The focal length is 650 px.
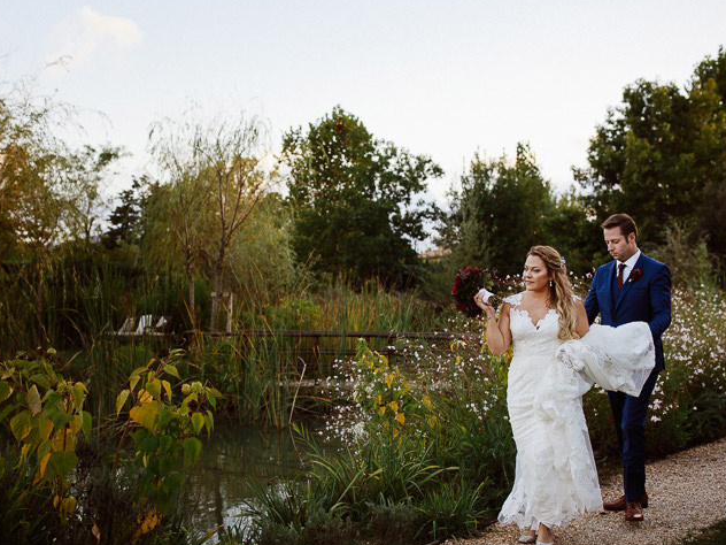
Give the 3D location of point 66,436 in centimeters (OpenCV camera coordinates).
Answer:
(-129, 71, 271)

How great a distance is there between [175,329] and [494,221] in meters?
17.0

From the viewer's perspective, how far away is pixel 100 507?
107 inches

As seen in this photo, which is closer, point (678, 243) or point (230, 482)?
point (230, 482)

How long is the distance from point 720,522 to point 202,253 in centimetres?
834

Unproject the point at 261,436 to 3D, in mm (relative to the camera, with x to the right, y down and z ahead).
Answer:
(-1305, 2097, 8193)

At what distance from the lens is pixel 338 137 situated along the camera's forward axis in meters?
38.5

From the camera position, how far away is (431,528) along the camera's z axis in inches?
173

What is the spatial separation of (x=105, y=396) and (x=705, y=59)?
124 feet

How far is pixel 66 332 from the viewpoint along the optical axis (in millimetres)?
8140

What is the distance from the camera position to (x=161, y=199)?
12.7 metres

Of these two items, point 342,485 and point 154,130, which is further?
point 154,130

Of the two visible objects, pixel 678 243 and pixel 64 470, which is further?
pixel 678 243

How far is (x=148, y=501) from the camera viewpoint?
115 inches

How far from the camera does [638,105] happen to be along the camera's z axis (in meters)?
31.8

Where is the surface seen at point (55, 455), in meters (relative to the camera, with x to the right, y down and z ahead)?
(-1.27, 0.76, 2.59)

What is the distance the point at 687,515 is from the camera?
4.63m

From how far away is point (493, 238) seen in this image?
24649mm

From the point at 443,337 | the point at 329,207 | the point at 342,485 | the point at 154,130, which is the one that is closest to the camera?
the point at 342,485

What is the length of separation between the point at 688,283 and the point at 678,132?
21510 mm

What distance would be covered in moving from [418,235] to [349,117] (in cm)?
1211

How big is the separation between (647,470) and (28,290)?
704cm

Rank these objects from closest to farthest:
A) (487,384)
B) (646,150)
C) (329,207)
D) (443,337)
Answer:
1. (487,384)
2. (443,337)
3. (646,150)
4. (329,207)
